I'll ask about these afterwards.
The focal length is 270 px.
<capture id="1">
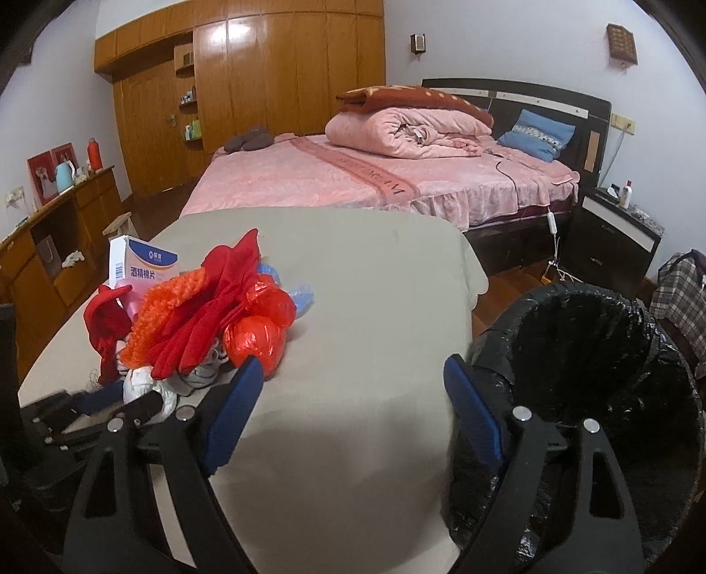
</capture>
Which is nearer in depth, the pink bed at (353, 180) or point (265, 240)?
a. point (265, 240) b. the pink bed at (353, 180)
a

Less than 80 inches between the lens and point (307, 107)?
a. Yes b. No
b

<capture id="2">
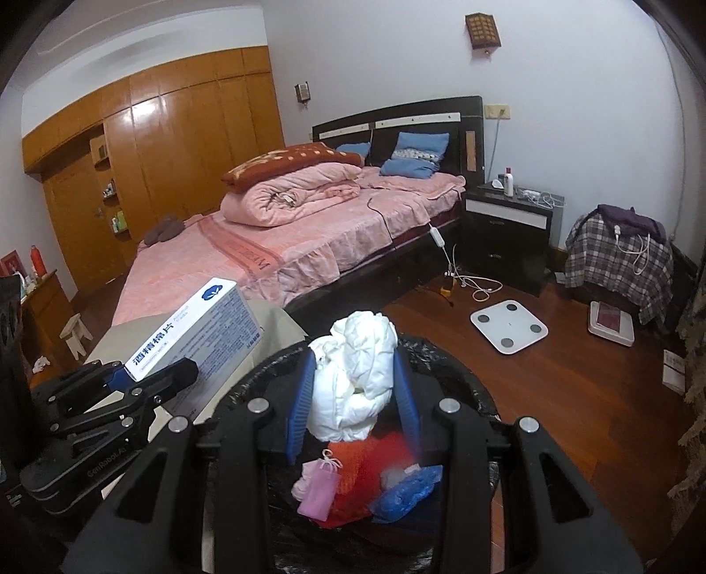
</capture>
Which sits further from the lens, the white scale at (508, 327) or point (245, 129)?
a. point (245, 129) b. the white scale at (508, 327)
a

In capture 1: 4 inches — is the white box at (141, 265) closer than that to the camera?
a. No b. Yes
a

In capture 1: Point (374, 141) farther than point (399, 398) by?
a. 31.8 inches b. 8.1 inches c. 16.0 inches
a

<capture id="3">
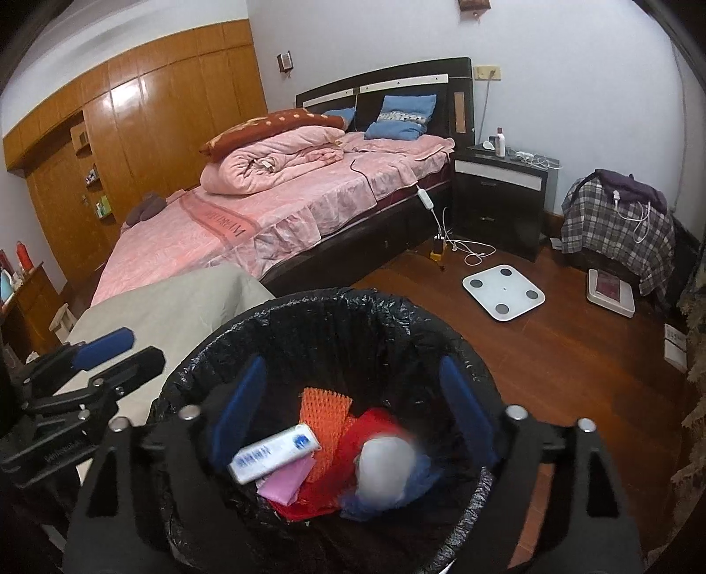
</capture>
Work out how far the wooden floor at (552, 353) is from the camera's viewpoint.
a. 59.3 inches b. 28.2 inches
b

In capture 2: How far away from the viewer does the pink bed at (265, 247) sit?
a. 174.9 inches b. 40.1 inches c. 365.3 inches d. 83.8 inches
b

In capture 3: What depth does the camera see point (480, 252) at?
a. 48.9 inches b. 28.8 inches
a

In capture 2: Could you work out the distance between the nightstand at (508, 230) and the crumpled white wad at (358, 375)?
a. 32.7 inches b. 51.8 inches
b

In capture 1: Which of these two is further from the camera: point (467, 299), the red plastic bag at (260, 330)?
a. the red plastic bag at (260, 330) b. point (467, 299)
b

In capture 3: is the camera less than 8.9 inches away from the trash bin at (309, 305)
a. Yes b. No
b

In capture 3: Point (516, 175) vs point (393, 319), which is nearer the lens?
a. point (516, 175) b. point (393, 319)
b

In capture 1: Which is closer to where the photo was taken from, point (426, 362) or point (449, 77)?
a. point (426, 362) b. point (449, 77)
a

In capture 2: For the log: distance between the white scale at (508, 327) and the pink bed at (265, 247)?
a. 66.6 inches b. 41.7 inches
b

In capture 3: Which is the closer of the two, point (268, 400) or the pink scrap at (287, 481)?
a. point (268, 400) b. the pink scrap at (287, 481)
b

